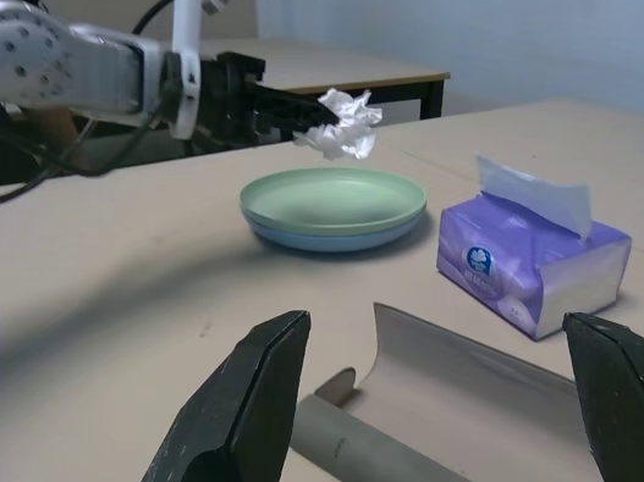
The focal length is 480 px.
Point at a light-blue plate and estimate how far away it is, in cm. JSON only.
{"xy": [320, 233], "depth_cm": 41.8}
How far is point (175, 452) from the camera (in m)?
0.074
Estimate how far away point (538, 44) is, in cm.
148.1
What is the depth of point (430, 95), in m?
1.538
